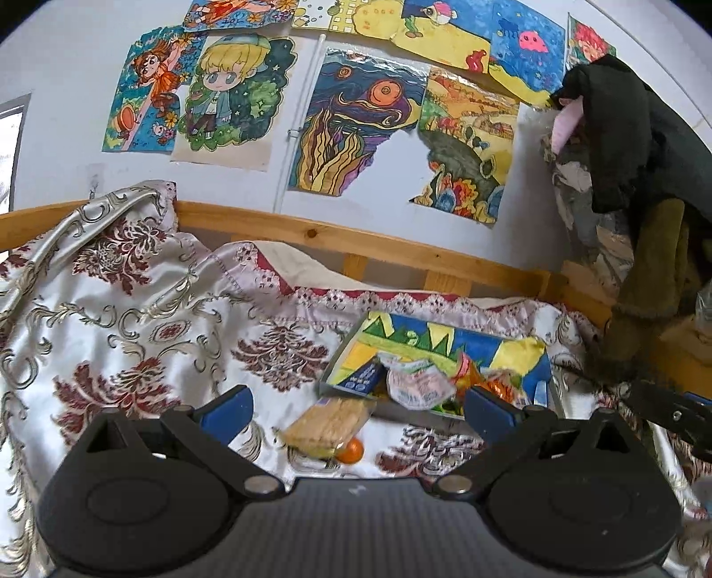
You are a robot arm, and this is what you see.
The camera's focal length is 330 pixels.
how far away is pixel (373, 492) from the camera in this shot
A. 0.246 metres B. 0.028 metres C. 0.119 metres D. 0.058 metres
D
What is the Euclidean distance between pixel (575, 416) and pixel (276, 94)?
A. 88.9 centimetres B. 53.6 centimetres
A
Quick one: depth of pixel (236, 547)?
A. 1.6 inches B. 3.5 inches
A
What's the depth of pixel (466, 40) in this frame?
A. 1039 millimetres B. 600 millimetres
B
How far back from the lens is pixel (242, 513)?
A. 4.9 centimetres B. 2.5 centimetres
A
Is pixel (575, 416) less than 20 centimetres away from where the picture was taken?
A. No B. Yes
A
